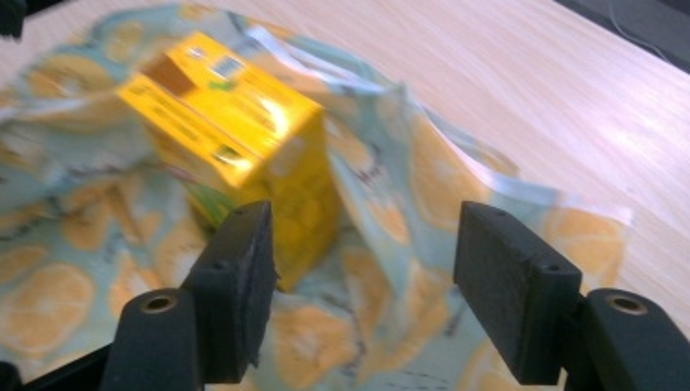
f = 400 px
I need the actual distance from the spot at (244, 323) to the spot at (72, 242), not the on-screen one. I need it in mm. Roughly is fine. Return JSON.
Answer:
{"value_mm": 210}
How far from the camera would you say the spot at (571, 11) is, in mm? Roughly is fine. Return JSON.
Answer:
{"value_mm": 321}
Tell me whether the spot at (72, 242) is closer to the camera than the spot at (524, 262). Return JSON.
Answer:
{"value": false}
